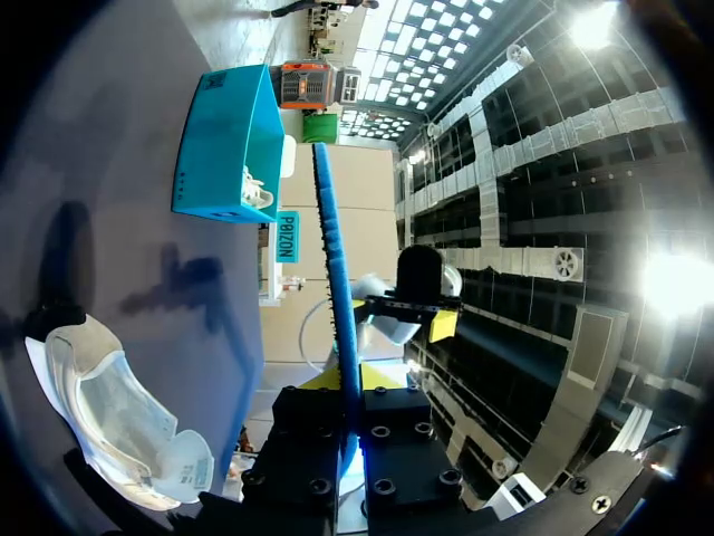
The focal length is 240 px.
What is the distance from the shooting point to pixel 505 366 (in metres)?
4.314

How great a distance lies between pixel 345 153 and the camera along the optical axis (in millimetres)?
2476

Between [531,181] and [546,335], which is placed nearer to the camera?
[546,335]

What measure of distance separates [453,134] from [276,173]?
7616mm

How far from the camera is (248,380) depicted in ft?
2.456

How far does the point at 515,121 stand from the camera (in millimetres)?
3710

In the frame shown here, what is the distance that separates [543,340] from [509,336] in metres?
1.010

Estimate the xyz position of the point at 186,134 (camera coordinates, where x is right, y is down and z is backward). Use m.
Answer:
(-0.304, -0.252, -0.290)

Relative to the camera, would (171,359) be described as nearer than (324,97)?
Yes

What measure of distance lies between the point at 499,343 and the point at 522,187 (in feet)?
12.267

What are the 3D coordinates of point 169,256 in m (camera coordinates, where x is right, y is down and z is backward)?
(-0.320, -0.030, -0.314)

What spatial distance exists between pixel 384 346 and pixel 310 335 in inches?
29.17

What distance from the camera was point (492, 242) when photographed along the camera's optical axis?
499.5 centimetres

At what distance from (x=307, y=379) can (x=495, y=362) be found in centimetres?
470.2

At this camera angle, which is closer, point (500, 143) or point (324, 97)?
point (324, 97)

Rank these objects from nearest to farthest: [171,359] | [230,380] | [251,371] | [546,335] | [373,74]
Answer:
1. [171,359]
2. [230,380]
3. [251,371]
4. [546,335]
5. [373,74]

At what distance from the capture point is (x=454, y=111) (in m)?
5.600

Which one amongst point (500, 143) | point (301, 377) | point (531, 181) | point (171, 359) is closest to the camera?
point (171, 359)

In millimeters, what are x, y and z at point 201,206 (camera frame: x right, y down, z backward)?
(-253, -112, -318)

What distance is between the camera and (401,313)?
321 millimetres

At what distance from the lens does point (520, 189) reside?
14.207ft

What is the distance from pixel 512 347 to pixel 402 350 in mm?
3735

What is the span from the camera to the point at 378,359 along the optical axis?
226.7cm
